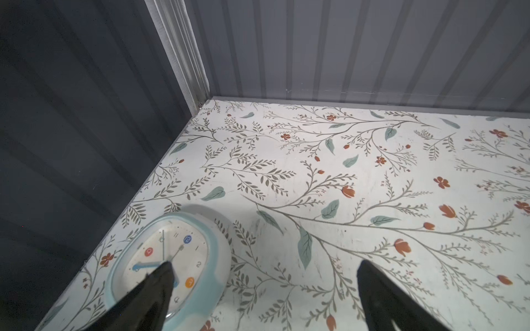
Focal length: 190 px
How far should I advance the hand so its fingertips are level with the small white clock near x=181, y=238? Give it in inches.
3.0

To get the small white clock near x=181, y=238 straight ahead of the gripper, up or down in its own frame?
down

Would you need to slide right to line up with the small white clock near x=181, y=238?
nope

